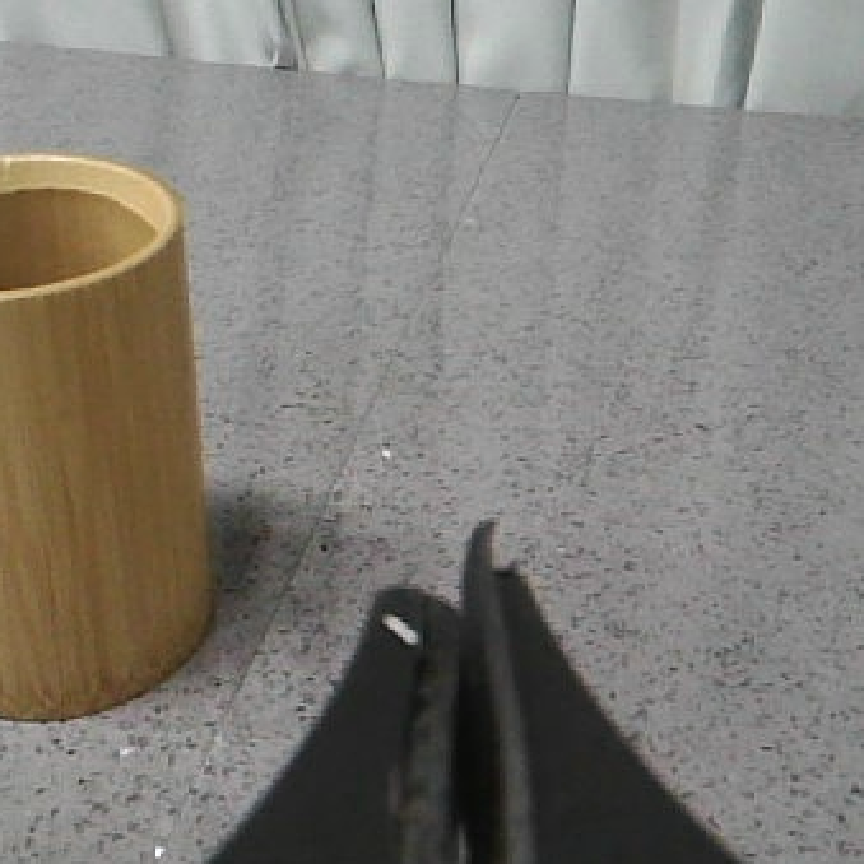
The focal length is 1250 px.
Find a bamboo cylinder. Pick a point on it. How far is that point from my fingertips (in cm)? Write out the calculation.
Where the fingertips would meet: pixel (462, 679), depth ≈ 11.7 cm
Bamboo cylinder: pixel (11, 477), depth ≈ 29.9 cm
Ahead = object depth - fingertip depth = 29.9 - 11.7 = 18.2 cm
Right of the fingertips ≈ -10.2 cm
Down from the fingertips ≈ 0.2 cm
Straight-line distance = √(ahead² + right² + down²) = √(18.2² + (-10.2)² + 0.2²) = 20.9 cm
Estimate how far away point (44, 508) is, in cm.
30.5
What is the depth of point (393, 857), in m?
0.072
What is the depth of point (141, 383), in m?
0.305
